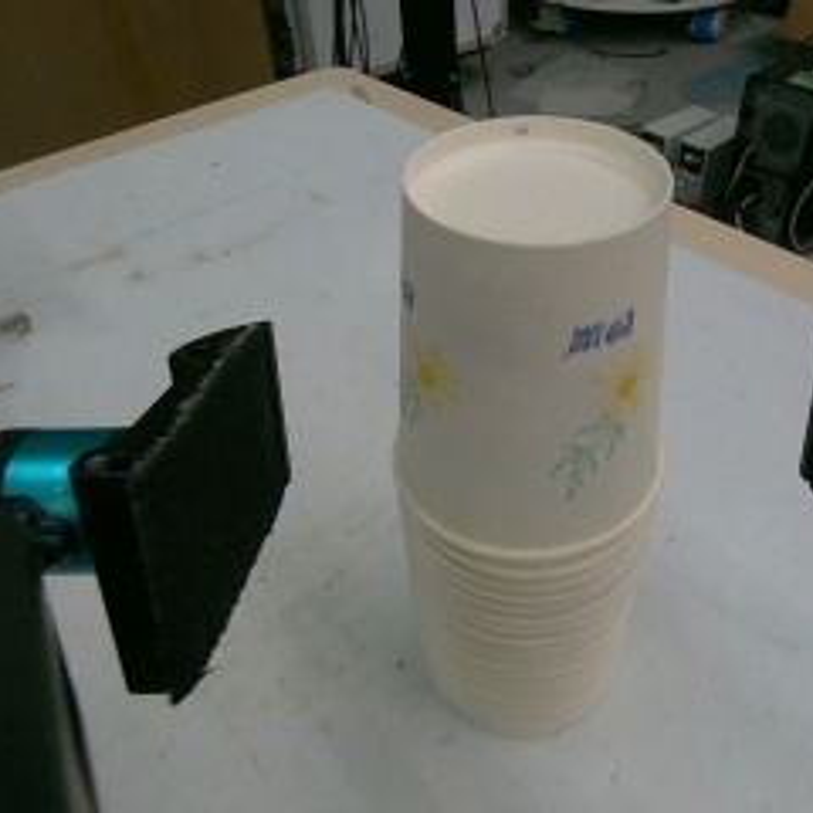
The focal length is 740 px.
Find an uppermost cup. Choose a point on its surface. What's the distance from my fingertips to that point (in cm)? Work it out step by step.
Where the fingertips would meet: pixel (545, 448), depth ≈ 11.2 cm
Uppermost cup: pixel (533, 194), depth ≈ 14.8 cm
Ahead = object depth − fingertip depth = 14.8 − 11.2 = 3.6 cm
Right of the fingertips ≈ 0.0 cm
Down from the fingertips ≈ -4.9 cm
Distance = √(ahead² + right² + down²) = √(3.6² + 0.0² + (-4.9)²) = 6.1 cm
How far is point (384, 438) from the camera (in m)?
0.35
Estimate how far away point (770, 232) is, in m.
1.61
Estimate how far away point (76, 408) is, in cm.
36.6
